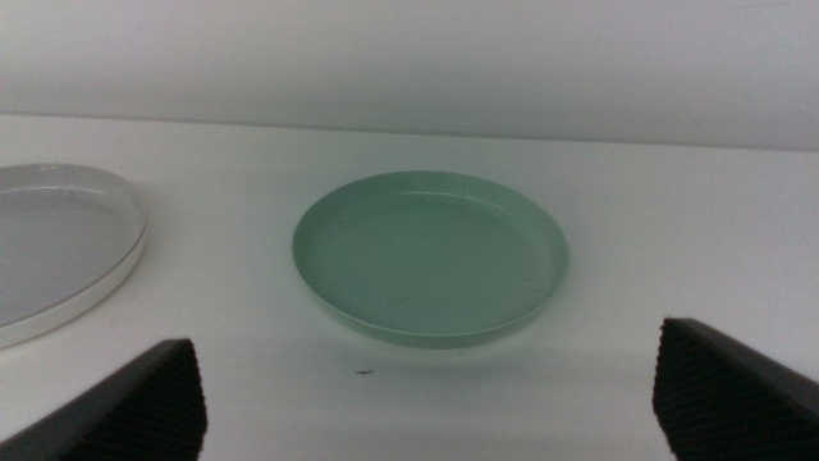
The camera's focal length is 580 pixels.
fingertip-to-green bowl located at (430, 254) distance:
30.1 centimetres
